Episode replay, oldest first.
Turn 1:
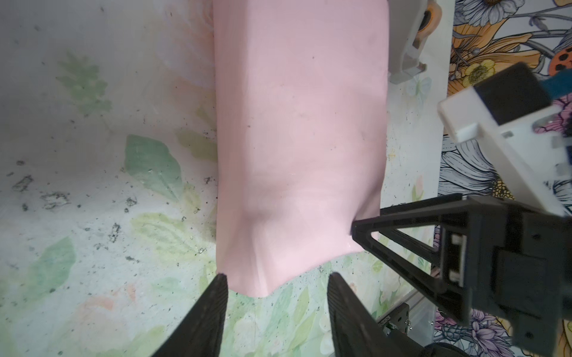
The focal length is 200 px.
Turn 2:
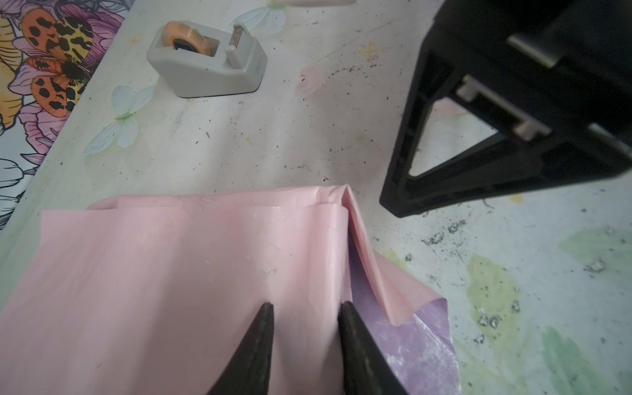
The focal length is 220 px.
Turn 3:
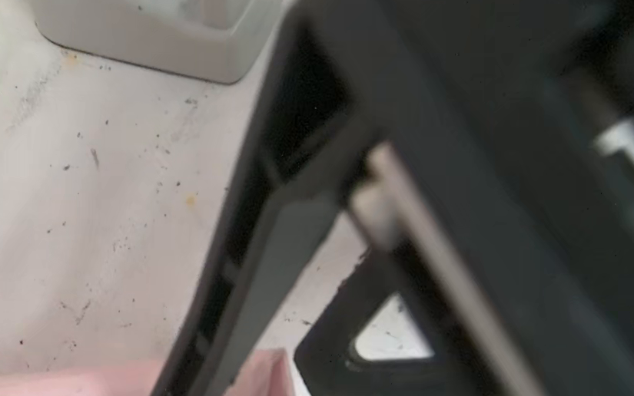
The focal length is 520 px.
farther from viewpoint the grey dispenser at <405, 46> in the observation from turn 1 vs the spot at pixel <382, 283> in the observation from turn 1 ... The spot at pixel <382, 283> in the observation from turn 1
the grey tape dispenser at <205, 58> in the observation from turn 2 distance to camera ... 23.0 cm
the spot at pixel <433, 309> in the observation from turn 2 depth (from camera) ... 14.3 cm
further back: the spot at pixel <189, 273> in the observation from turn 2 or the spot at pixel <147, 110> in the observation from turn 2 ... The spot at pixel <147, 110> in the observation from turn 2
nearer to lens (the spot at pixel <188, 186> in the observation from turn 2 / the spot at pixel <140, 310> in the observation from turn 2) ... The spot at pixel <140, 310> in the observation from turn 2
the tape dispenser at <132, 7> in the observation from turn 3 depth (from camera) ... 22.0 cm
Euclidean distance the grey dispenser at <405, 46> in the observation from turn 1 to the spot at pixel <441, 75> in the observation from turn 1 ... 25.8 cm
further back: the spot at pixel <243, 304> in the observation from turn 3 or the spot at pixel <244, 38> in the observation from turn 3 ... The spot at pixel <244, 38> in the observation from turn 3
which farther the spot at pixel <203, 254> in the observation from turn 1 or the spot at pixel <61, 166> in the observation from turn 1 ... The spot at pixel <203, 254> in the observation from turn 1
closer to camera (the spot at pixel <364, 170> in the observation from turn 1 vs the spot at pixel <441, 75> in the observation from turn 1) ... The spot at pixel <364, 170> in the observation from turn 1
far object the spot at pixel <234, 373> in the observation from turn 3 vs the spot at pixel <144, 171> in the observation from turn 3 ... The spot at pixel <144, 171> in the observation from turn 3
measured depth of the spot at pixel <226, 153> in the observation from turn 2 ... 22.9 cm
